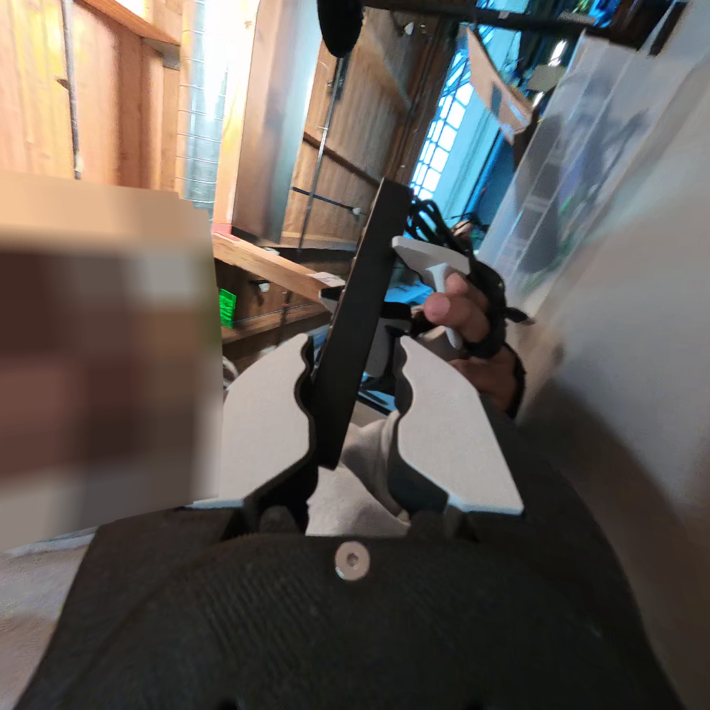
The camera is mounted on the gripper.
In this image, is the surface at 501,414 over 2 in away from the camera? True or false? true
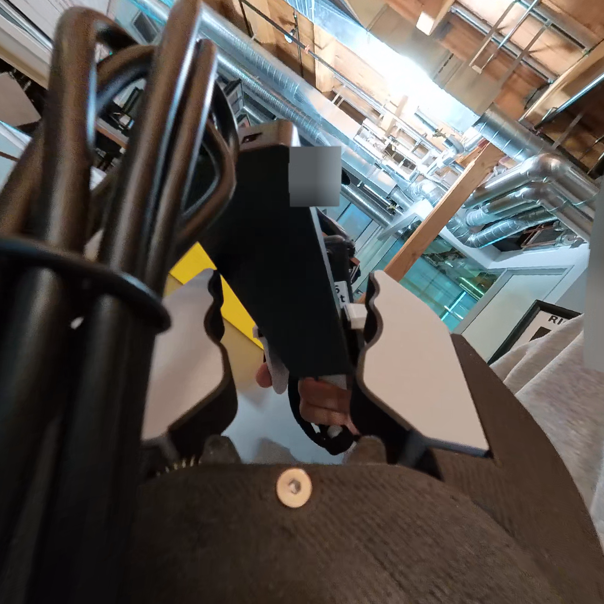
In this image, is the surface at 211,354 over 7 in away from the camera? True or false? false
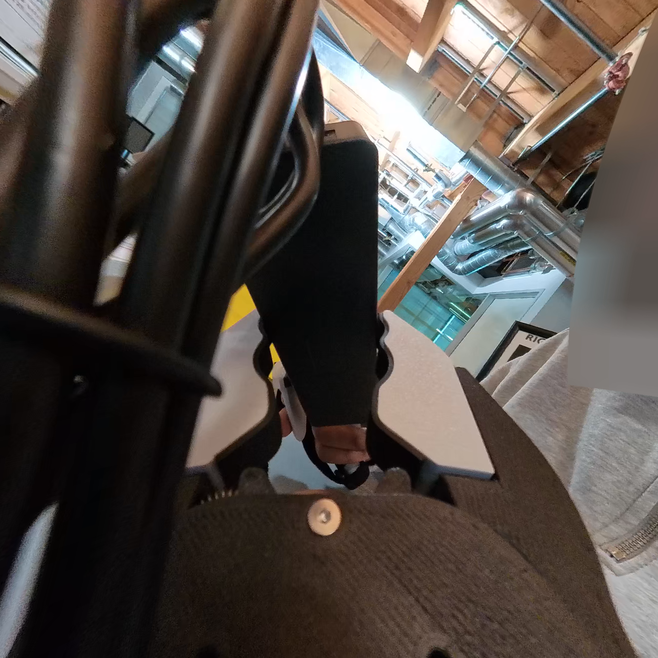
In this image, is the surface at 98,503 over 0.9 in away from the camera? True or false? true
